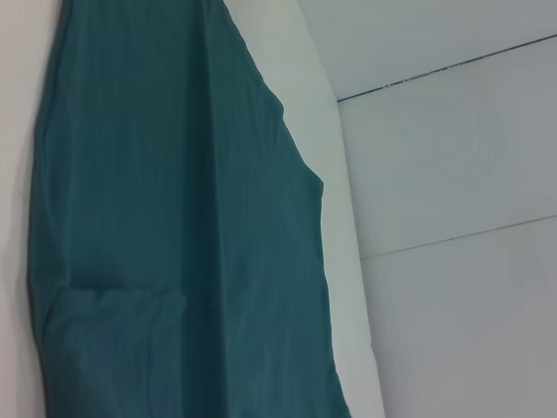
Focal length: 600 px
### Is the camera more than 50 cm away from point (299, 155)? Return a boolean.
True

### Looking from the camera, how much further away is point (90, 63) than point (75, 369), in centimetres? A rough figure will do. Leave out the unit.
9

### What's the camera depth reading for point (201, 251), in centimetres? A rough figure will do. Leave out the unit.
40

### From where this photo was taken, how far away is point (264, 180), in centimetres? A rough figure will do. Leave out the unit.
61

